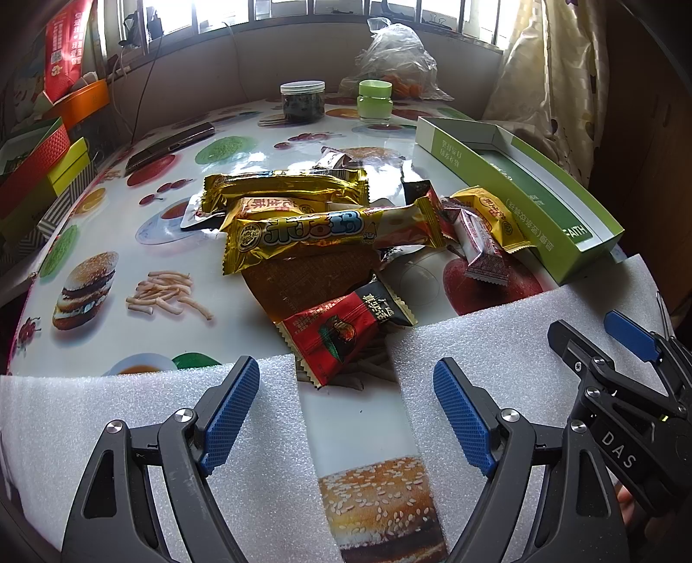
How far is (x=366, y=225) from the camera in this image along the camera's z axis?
0.14 m

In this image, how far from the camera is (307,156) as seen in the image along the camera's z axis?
0.26 metres

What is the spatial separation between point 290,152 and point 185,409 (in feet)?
0.92

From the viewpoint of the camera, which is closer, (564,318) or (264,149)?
(564,318)

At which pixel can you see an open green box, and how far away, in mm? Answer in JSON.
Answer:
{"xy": [519, 191], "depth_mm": 171}

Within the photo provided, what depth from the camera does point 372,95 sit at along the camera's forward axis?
1.018ft

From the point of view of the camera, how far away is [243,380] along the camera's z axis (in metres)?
0.10

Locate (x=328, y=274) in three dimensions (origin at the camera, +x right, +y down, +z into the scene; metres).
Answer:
(-0.009, -0.009, 0.153)

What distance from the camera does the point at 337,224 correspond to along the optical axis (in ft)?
0.47

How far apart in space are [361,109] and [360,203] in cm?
25.1

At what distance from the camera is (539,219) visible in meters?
0.16

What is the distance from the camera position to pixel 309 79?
1.616ft

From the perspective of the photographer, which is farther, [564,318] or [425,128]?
[425,128]

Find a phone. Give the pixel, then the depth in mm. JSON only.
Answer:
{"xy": [173, 145], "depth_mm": 309}

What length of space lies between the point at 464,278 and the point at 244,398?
0.478ft

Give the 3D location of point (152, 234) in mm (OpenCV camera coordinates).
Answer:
(-170, -50, 189)

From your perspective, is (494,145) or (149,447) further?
(494,145)

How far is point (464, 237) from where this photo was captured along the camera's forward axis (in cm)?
16.9

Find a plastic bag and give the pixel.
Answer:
[398, 56]

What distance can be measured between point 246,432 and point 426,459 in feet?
0.27
